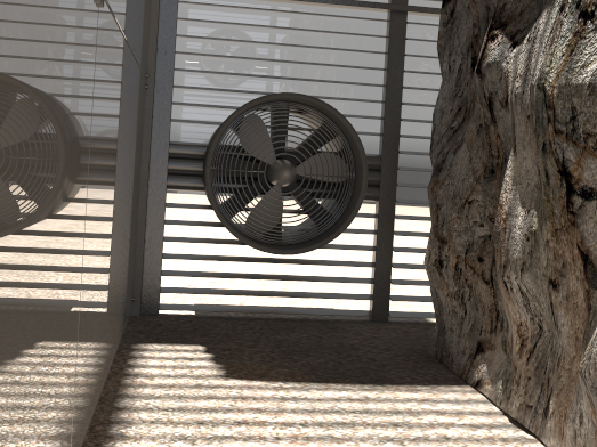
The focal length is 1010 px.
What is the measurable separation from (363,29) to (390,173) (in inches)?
66.7

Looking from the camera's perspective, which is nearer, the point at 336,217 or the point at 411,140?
the point at 336,217

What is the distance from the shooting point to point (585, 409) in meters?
5.83

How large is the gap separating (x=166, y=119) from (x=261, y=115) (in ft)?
4.55

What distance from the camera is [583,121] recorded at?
228 inches

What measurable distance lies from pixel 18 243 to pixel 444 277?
605 cm

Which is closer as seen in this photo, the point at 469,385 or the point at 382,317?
the point at 469,385

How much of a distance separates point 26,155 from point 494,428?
4.71m

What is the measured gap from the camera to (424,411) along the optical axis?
24.2 ft

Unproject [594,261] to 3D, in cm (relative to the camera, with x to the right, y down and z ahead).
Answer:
(176, 23, 591)

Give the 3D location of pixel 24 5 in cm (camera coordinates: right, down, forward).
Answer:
(-76, -61, 286)

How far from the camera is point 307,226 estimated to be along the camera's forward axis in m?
10.4

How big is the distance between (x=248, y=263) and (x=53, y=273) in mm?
7593

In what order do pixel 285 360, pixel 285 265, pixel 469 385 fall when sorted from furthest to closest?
1. pixel 285 265
2. pixel 285 360
3. pixel 469 385

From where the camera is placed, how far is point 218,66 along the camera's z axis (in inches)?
446

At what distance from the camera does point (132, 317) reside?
36.3 ft

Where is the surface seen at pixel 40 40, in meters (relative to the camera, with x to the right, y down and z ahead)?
(-0.80, -0.57, 3.20)

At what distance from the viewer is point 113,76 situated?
6.28 m

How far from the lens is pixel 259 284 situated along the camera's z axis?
11.5 meters

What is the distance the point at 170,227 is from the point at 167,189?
425 millimetres

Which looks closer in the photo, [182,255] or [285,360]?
[285,360]

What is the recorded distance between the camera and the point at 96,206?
567cm

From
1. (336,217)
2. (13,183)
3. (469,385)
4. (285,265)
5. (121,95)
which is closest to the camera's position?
(13,183)
